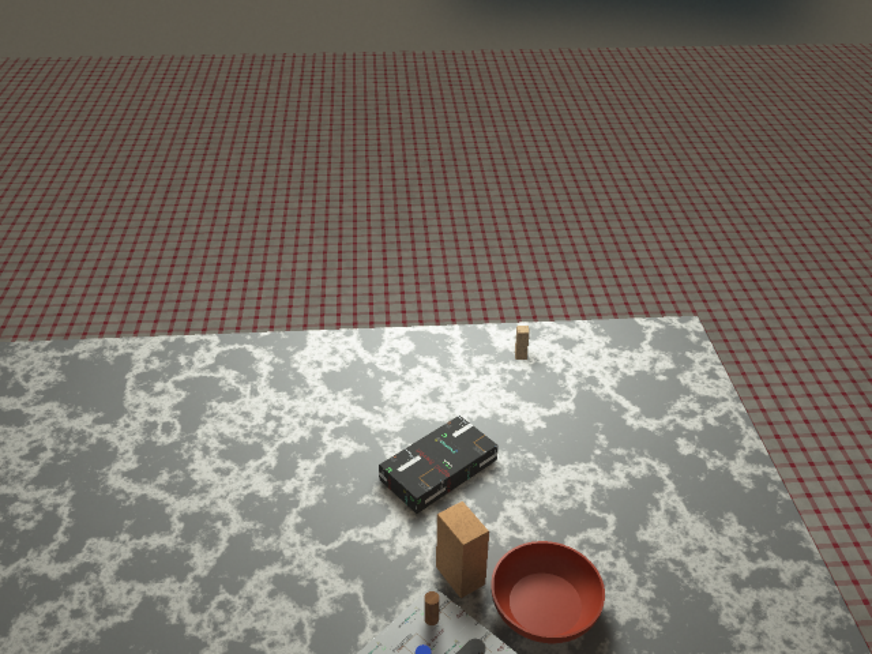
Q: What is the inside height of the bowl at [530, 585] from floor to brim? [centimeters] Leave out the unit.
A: 3
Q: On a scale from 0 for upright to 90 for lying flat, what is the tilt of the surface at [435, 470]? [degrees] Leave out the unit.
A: 90
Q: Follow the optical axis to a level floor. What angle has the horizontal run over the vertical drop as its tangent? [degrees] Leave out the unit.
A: 52
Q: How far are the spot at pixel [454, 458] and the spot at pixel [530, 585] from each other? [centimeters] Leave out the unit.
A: 21
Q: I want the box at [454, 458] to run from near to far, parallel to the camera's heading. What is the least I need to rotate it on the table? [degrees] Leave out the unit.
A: 48
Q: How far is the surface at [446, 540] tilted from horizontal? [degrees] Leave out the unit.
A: 90
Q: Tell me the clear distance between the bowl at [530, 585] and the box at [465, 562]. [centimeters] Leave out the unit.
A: 1
